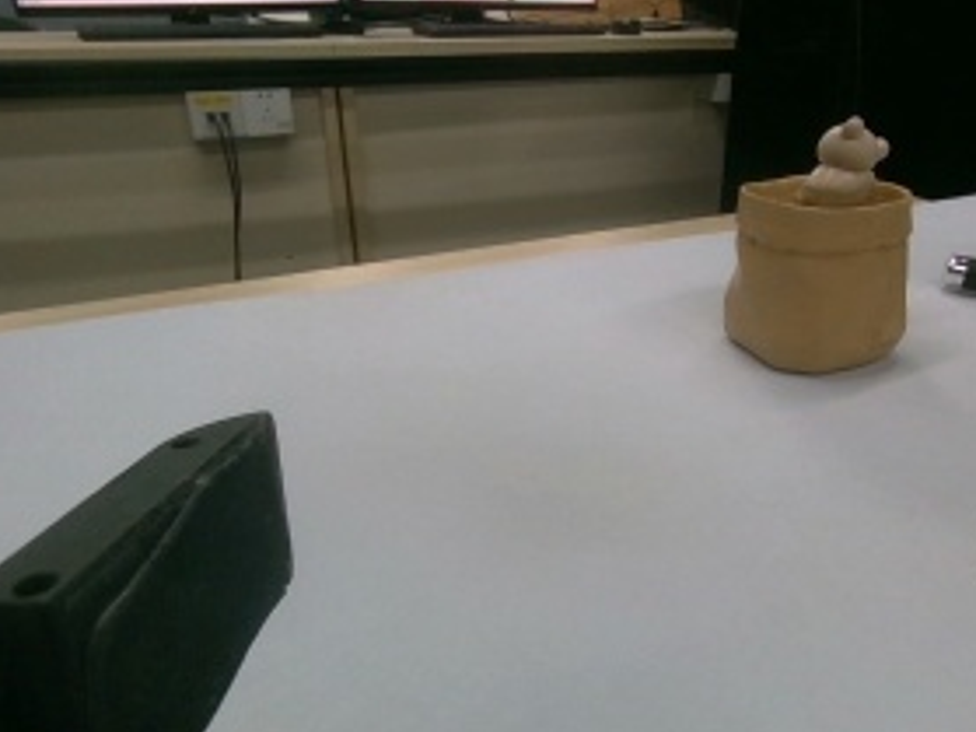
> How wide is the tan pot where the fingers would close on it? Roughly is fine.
Probably around 75 mm.
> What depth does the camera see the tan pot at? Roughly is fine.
Close to 329 mm.
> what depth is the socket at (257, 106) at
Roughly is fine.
The depth is 1329 mm.
